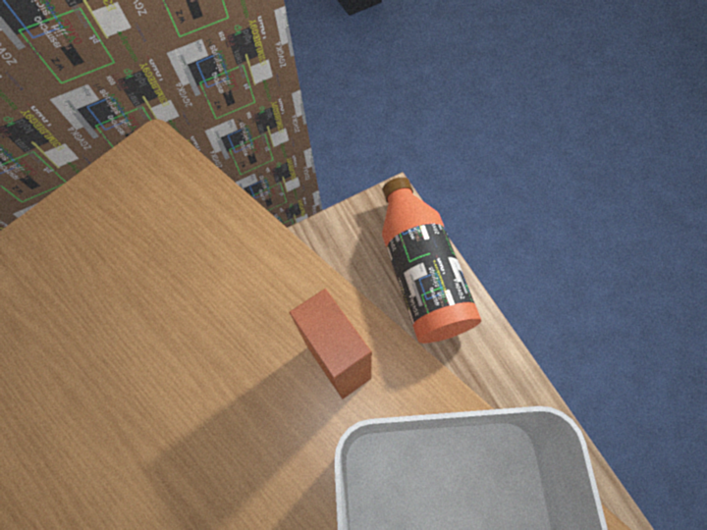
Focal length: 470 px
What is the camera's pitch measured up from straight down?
23°.
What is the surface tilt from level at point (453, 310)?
4°.
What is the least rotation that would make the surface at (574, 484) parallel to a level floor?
90°.
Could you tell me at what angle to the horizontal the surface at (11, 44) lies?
90°.
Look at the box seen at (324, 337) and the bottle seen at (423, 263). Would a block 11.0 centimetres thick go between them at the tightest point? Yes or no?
No.
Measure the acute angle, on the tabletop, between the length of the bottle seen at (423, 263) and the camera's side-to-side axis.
74°.
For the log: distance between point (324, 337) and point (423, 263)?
12.8 centimetres.
